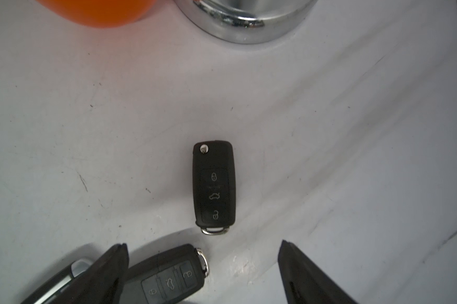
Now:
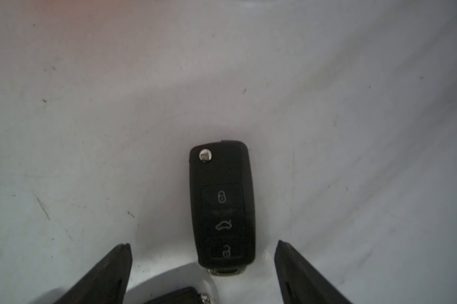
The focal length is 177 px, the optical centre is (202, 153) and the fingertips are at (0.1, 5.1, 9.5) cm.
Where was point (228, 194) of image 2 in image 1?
[218, 175]
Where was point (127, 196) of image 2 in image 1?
[146, 176]
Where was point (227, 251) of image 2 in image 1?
[216, 214]
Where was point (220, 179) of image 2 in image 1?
[213, 165]
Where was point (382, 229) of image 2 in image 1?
[324, 209]
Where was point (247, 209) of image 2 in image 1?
[230, 186]
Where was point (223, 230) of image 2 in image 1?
[214, 200]
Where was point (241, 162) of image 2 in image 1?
[227, 154]
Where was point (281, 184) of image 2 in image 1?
[255, 174]
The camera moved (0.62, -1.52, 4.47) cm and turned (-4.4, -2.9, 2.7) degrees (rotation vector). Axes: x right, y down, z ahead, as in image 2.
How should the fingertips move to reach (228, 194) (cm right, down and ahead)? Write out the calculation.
Same point in image 1: (218, 175)
Lens distortion: small
Corrected for the turn = (218, 175) rotated by (4.4, 2.9, -2.7) degrees = (228, 160)
Disparity in y = 160 - 194 = -34 px
Pixels from centre = 160 - 153 = 7 px
Depth = (focal length * move down - pixels from centre * move ahead) / disparity = (177 * (-1.52) - 7 * 4.47) / (-34) = (-269.04 - 31.29) / (-34) = -300.33 / (-34) = 8.8 cm
Right of the camera = (x - centre x) * depth / focal length = (228 - 202) * 8.8 / 177 = 1.3 cm
Down from the camera = (y - centre y) * depth / focal length = (194 - 153) * 8.8 / 177 = 2.0 cm
Offset = (right, down, depth) - fingertips = (1.3, 2.0, 8.8) - (0.1, 5.1, 9.5) = (1.2, -3.1, -0.7) cm
If I closed now, would that point be between the fingertips? no
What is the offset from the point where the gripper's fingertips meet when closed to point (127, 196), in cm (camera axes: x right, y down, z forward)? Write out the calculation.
Same point in image 1: (146, 176)
Lens distortion: small
Corrected for the turn = (146, 176) rotated by (4.4, 2.9, -2.7) degrees = (157, 164)
Disparity in y = 164 - 196 = -32 px
Pixels from centre = 164 - 153 = 11 px
Depth = (focal length * move down - pixels from centre * move ahead) / disparity = (177 * (-1.52) - 11 * 4.47) / (-32) = (-269.04 - 49.17) / (-32) = -318.21 / (-32) = 9.9 cm
Right of the camera: about -4.2 cm
Down from the camera: about 2.2 cm
Offset = (right, down, depth) - fingertips = (-4.2, 2.2, 9.9) - (0.1, 5.1, 9.5) = (-4.3, -2.9, 0.4) cm
If I closed now, would that point be between the fingertips? no
